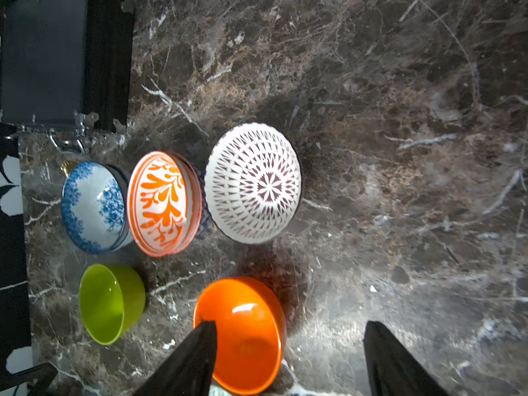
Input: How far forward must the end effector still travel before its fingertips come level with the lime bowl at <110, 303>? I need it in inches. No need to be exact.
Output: 8 inches
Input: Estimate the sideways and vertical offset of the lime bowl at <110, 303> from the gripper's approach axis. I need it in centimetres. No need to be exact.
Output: 30 centimetres left, 22 centimetres down
